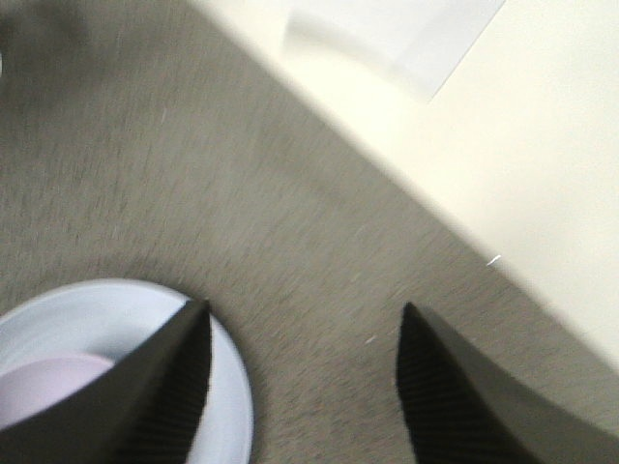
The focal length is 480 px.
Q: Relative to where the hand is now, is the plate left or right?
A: left
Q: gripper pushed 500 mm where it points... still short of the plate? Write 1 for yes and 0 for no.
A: 0
